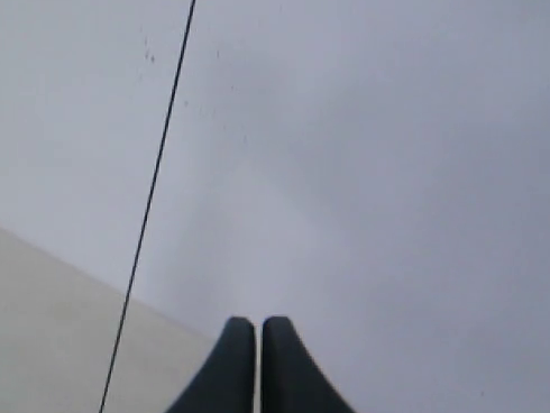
<question>Which sits in front relative to the camera, the spot at pixel (514,100) or the spot at pixel (129,361)?</question>
<answer>the spot at pixel (514,100)</answer>
<question>i need the depth for the spot at pixel (441,6)
A rough figure will do.</question>
<answer>0.52 meters</answer>
<question>Of the spot at pixel (350,412) and the spot at pixel (470,193), is the latter farther from the camera?</question>
<answer>yes</answer>
<question>is the spot at pixel (524,193) closer than 0.3 meters to the camera</question>
<answer>no</answer>
<question>Find out if the spot at pixel (323,294) is farther than 0.9 meters from the camera</question>
<answer>no</answer>
<question>What's the 3D distance the spot at pixel (350,412) to the spot at pixel (129,361)? A rough figure will do.</question>
<answer>0.61 meters</answer>
